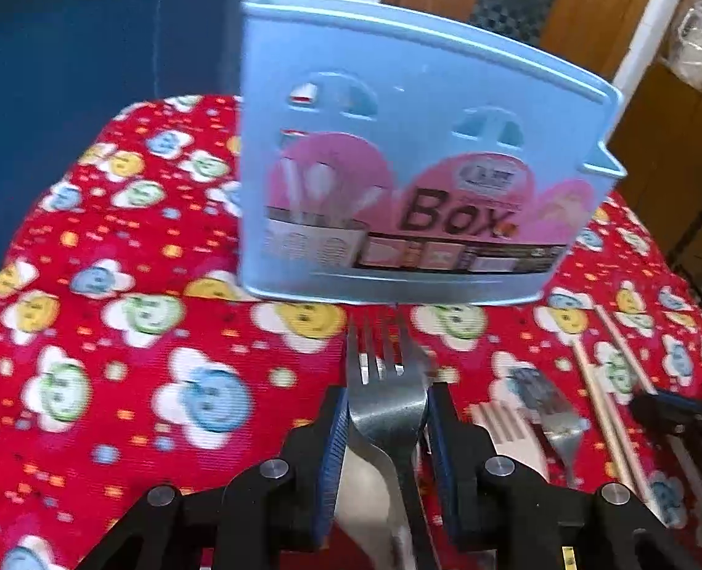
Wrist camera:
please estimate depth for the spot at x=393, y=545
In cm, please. 11.3
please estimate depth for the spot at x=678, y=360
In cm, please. 19.4
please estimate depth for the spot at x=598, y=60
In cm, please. 95.9
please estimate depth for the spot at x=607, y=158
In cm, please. 16.9
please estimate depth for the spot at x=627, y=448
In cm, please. 14.7
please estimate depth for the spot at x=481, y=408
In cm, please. 15.7
